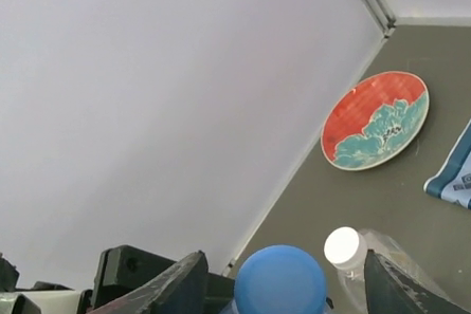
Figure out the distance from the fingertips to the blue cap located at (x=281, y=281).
1.0 centimetres.

